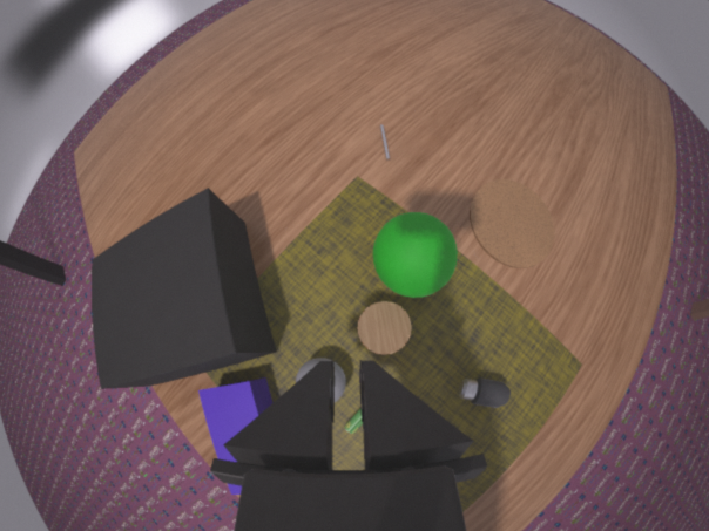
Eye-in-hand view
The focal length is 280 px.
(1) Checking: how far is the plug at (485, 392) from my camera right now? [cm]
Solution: 18.8 cm
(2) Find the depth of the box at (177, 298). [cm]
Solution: 18.1 cm
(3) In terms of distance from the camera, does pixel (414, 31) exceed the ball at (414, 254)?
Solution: yep
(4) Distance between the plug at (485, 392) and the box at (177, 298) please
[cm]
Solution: 24.9 cm
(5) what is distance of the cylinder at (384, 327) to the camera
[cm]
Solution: 21.4 cm
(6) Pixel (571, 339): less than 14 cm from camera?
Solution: nope
